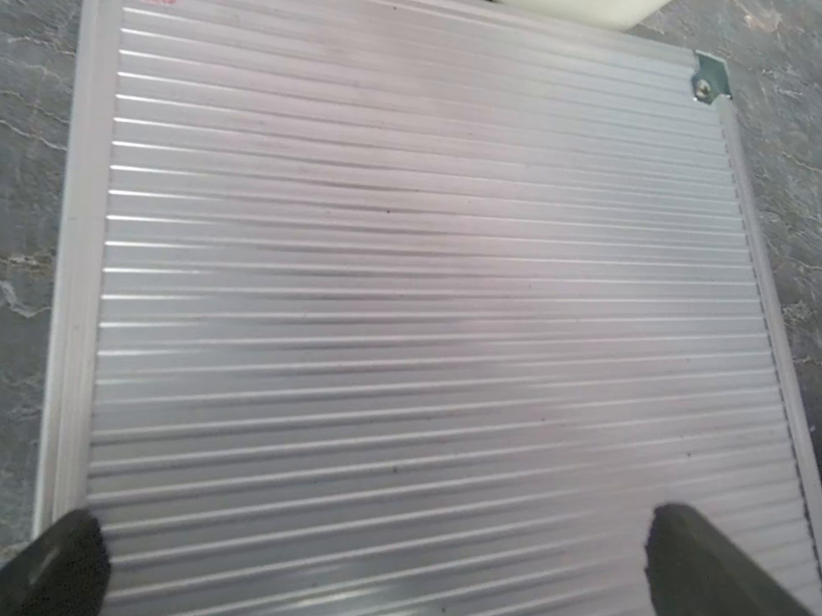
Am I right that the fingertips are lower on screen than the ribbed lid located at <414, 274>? yes
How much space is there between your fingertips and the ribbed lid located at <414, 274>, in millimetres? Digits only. 90
